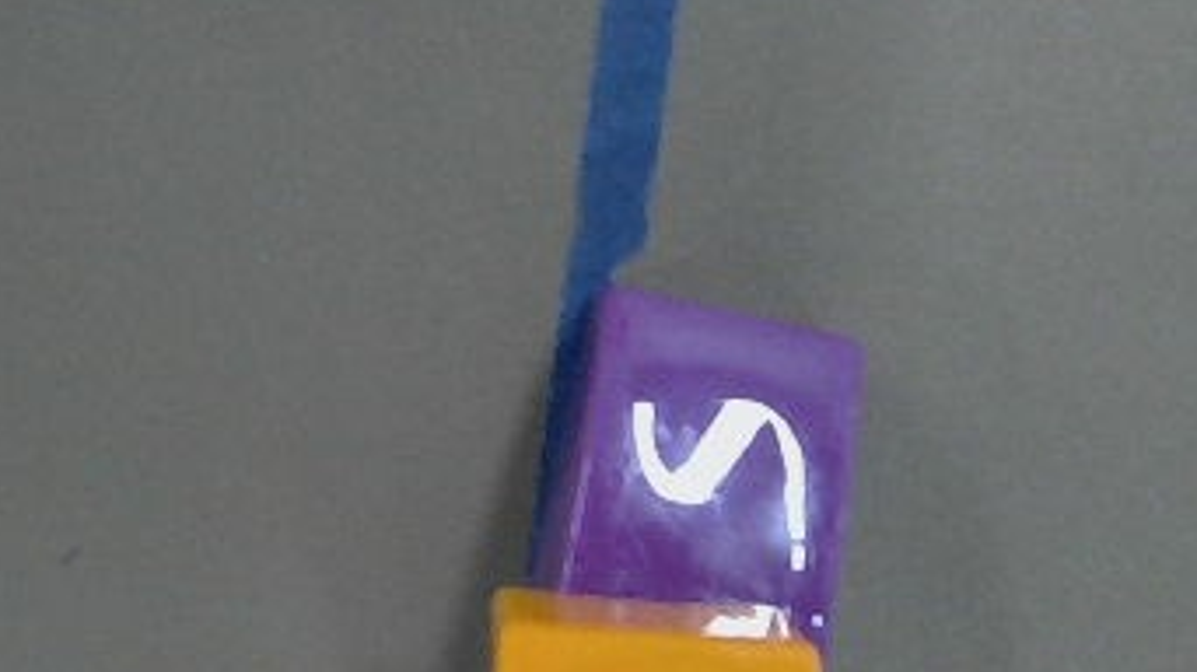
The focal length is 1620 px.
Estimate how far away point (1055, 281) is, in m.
0.210
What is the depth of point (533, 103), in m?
0.211
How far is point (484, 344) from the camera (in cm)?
21.2
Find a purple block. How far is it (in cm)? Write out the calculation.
Location: (705, 467)
Edge pixels: (569, 433), (845, 496)
Span in the image = √((845 − 569)² + (496 − 433)²) = 283 px
Real span ≈ 3.3 cm
Distance from the camera = focal length × real span / span in the image = 1620 × 3.3 / 283 = 18.9 cm
